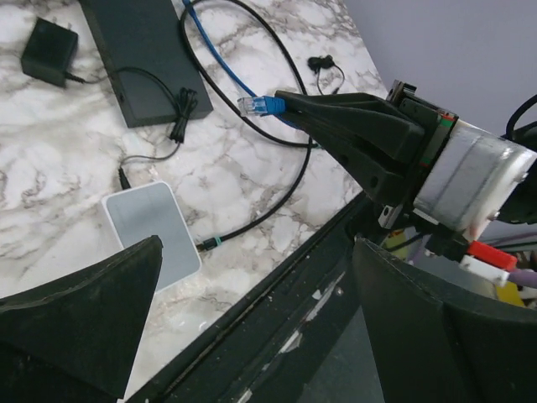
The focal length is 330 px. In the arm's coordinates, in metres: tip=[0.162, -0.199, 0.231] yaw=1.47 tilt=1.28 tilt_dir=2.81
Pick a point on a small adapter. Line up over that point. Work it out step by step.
Small adapter: pixel (49, 52)
Going straight down, the gripper lands at: (124, 283)
Error right in the picture ≈ -0.100 m
Error up in the picture ≈ 0.198 m
Picture right, in the arm's axes = (cos(yaw), sin(yaw)) = (cos(1.47), sin(1.47)) = (0.101, 0.995)
Picture up, in the arm's axes = (-sin(yaw), cos(yaw)) = (-0.995, 0.101)
Move = error right × picture right + error up × picture up = -0.100 × (0.101, 0.995) + 0.198 × (-0.995, 0.101) = (-0.207, -0.080) m
New position = tip + move = (0.162, -0.199) + (-0.207, -0.080) = (-0.045, -0.279) m
Distance to move = √((-0.207)² + (-0.080)²) = 0.222 m
Lined up to begin with (within 0.02 m)? 0.222 ≥ 0.02, so no
